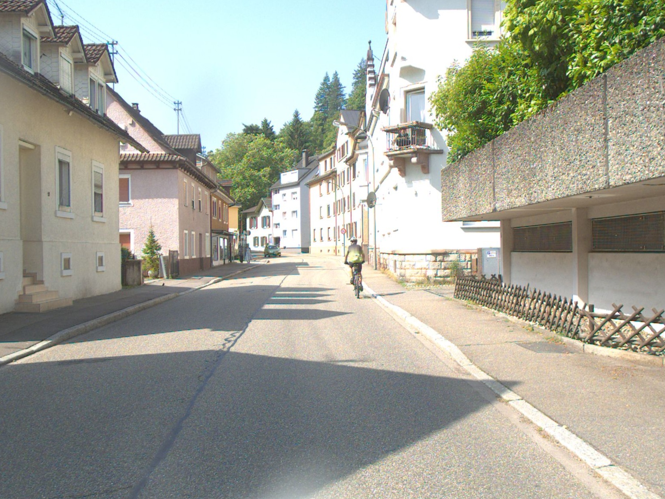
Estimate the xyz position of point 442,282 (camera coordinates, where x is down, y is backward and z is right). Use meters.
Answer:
(1.18, -25.97, 4.13)

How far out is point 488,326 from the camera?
12.2 m

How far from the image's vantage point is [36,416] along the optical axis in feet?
22.5

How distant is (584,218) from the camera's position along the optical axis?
522 inches

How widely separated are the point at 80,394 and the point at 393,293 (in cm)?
1517

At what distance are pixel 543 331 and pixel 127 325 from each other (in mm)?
9349

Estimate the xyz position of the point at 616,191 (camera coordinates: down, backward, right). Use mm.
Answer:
(-754, -9523, 3872)

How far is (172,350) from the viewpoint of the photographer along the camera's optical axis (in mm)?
10946

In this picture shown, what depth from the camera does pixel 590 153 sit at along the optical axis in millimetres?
8873

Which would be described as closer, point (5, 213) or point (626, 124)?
point (626, 124)

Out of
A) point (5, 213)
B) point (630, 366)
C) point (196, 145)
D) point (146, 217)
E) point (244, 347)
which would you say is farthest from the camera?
point (196, 145)

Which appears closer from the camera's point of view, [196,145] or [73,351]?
[73,351]

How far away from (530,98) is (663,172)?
5044 mm

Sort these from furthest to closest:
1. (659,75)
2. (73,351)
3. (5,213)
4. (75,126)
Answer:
(75,126) → (5,213) → (73,351) → (659,75)

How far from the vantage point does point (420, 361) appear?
9504 millimetres

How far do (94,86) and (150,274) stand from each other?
1269 centimetres

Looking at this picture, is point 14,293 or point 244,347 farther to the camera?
point 14,293

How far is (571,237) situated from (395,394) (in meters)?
8.22

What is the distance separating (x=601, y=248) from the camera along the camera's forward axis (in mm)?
12965

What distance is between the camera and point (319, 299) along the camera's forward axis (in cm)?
2066

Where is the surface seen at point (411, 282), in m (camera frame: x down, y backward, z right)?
(1.21, -26.79, 3.02)

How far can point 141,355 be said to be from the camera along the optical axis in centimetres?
1043

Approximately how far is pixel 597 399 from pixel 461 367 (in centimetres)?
226
